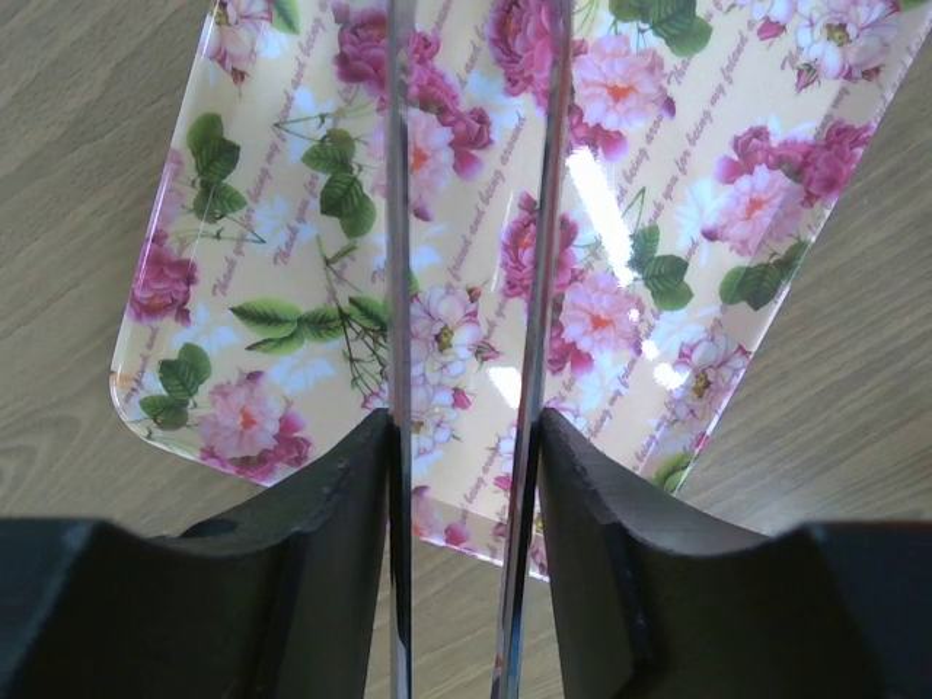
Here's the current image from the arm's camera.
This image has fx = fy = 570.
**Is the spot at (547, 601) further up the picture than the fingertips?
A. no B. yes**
A.

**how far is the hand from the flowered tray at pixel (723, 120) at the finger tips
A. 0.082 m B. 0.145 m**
B.

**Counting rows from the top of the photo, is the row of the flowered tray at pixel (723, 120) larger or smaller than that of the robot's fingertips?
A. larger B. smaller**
B.

